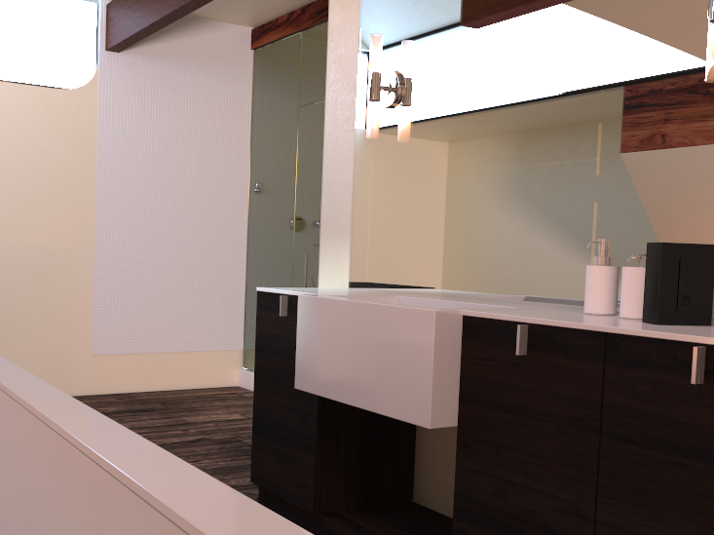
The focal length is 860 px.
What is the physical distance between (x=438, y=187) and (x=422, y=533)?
3.32 feet

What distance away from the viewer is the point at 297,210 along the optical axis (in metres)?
5.50

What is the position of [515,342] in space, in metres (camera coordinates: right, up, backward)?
(0.33, -0.16, -1.81)

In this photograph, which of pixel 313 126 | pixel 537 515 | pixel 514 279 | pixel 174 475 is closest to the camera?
pixel 174 475

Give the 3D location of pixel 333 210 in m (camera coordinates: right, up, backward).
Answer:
(-0.08, 0.20, -3.15)

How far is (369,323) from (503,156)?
64cm

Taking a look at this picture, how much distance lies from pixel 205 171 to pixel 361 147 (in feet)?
10.3

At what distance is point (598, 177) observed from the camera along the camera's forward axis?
2102 millimetres

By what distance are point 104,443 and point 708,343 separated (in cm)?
100

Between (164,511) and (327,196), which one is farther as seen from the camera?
(327,196)

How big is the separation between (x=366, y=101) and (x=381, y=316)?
112cm

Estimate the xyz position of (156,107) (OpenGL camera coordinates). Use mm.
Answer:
(-1320, 1049, -5726)

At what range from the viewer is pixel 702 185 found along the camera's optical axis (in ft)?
6.11

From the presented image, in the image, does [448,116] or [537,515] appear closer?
[537,515]

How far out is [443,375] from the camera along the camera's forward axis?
1.93m

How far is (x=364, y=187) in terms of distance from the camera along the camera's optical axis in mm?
2956

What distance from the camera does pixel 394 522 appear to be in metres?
2.45

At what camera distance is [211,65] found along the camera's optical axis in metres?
5.94

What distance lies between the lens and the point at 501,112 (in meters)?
2.40

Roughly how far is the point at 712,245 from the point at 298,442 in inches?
53.8

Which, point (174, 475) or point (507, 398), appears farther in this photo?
point (507, 398)

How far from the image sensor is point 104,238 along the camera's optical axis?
5.55m

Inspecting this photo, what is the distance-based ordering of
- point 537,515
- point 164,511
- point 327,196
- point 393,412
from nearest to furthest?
point 164,511 → point 537,515 → point 393,412 → point 327,196
